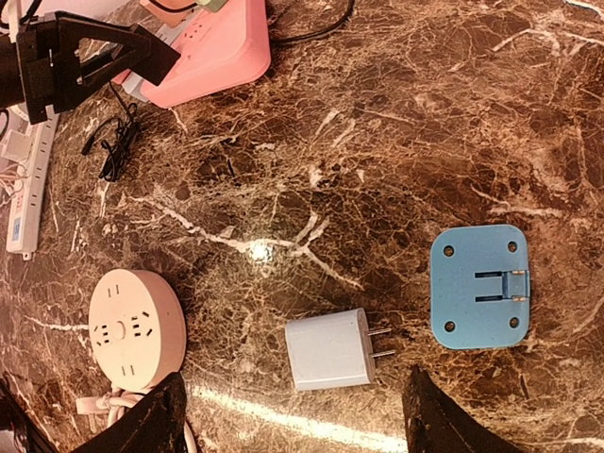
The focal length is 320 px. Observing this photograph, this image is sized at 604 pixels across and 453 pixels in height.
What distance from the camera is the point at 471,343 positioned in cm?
14.3

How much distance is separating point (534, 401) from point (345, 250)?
152mm

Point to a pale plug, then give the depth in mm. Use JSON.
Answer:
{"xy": [330, 352], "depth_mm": 161}

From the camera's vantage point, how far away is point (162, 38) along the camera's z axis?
0.271 metres

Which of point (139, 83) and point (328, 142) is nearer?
point (328, 142)

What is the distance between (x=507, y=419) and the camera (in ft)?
0.449

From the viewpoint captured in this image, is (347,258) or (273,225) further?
(273,225)

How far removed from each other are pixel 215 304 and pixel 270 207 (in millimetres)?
81

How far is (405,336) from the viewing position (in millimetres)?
172

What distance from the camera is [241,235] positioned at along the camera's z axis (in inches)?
8.92

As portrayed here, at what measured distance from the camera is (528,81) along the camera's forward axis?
16.1cm

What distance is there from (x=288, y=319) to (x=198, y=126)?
176 millimetres

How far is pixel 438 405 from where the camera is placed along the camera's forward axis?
0.226ft

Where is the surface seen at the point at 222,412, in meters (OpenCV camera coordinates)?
(-0.053, 0.138, 0.210)

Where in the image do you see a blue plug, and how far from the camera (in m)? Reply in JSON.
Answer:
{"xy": [479, 286], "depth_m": 0.146}

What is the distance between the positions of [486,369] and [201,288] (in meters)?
0.201

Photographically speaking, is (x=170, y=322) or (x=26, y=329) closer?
(x=170, y=322)

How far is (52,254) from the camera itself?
0.342 meters

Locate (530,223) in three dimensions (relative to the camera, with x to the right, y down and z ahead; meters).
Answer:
(0.137, -0.002, 0.152)
